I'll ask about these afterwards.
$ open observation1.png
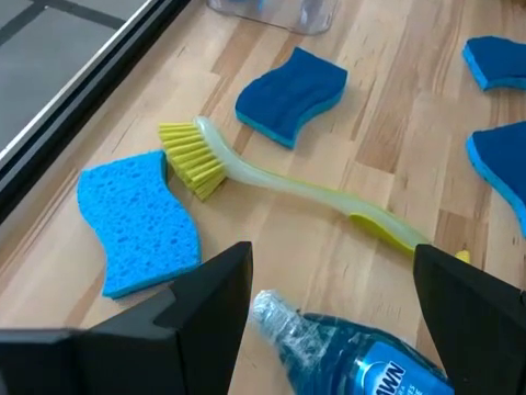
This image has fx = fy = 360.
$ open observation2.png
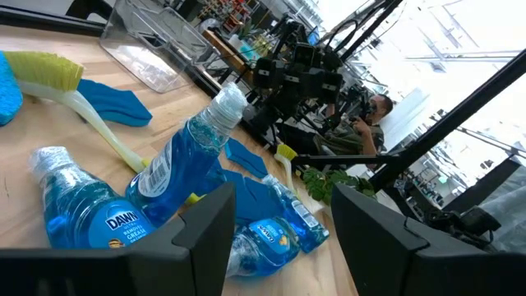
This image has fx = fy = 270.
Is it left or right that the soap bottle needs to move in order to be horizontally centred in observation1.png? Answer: left
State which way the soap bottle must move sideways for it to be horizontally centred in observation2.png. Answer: right
